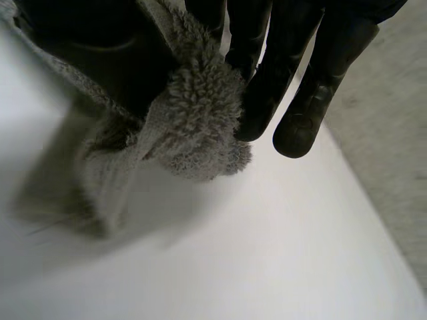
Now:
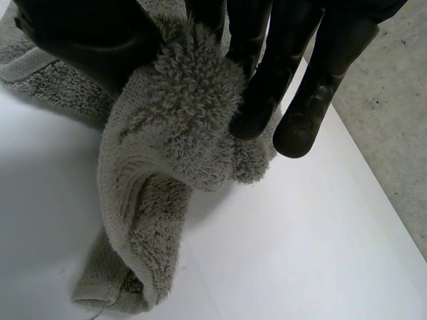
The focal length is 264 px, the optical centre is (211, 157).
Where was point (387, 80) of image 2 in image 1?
[363, 80]
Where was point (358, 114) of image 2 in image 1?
[337, 112]
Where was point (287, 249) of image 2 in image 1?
[266, 233]
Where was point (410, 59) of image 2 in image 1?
[383, 60]
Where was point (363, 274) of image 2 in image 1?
[339, 260]
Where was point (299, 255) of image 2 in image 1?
[278, 239]
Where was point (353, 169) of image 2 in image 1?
[332, 164]
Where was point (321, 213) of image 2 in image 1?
[300, 202]
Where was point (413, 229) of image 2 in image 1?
[388, 221]
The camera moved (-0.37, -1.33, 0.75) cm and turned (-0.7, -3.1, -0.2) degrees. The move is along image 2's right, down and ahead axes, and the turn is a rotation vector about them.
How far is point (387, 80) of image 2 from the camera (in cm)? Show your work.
Same point in image 1: (363, 80)
Lens distortion: small
Corrected for the turn = (363, 80) rotated by (0.7, 3.1, 0.2) degrees = (384, 74)
Parallax in y = 74 - 80 = -6 px, too small to triangulate
Depth by eye: about 53.3 cm
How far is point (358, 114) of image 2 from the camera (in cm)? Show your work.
Same point in image 1: (337, 112)
Lens distortion: small
Corrected for the turn = (337, 112) rotated by (0.7, 3.1, 0.2) degrees = (355, 108)
Parallax in y = 108 - 114 = -6 px, too small to triangulate
Depth by eye: about 57.5 cm
